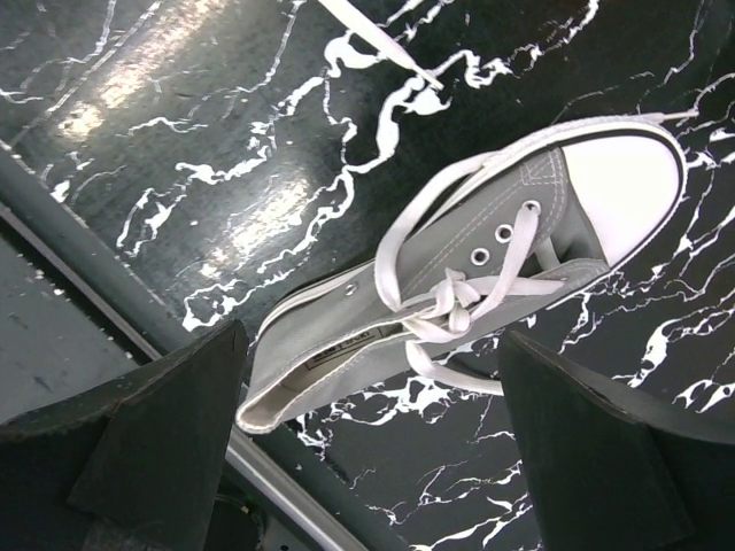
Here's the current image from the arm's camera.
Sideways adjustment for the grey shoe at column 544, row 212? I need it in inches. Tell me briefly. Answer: Should be 3.3 in right.
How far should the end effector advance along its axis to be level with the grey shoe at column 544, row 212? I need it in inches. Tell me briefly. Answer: 3.0 in or so.
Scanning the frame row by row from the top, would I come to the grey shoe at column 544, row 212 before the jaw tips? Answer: Yes.
